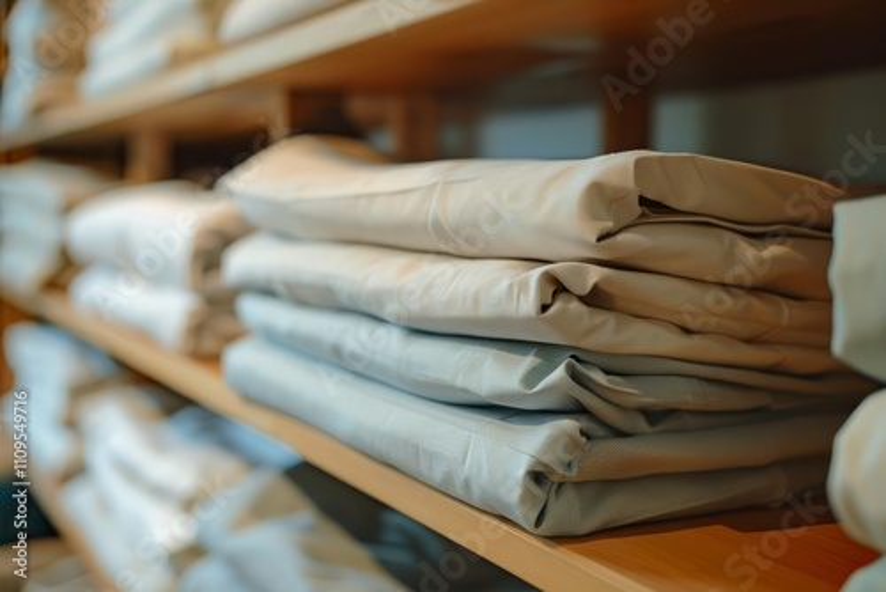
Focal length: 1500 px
[request] Looking at this picture, how long is the textile stack on shelf near (550, 323)? In meters, please.
[reply] Estimated 0.399 meters.
[request] what length is the neatly folded linen near (525, 369)
In meters, please.
[reply] About 0.381 meters.
